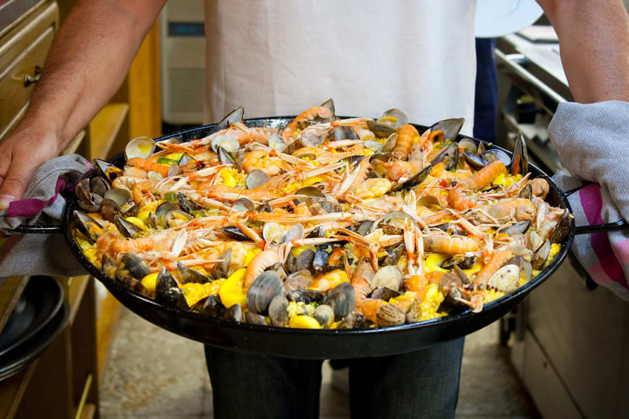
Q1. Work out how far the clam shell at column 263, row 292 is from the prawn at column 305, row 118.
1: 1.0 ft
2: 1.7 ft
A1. 2: 1.7 ft

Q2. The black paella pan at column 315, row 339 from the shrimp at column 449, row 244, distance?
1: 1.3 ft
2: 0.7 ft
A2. 2: 0.7 ft

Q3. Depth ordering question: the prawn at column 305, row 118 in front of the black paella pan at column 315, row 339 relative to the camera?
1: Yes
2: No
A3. 2: No

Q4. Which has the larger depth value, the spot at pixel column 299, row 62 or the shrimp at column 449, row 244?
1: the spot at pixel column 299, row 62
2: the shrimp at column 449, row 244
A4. 1: the spot at pixel column 299, row 62

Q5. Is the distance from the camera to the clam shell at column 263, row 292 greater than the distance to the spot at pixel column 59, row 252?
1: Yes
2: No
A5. 2: No

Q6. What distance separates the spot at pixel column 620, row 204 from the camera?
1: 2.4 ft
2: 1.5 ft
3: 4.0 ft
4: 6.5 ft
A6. 3: 4.0 ft

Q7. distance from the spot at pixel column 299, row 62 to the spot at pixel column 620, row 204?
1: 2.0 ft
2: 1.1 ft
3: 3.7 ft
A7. 1: 2.0 ft

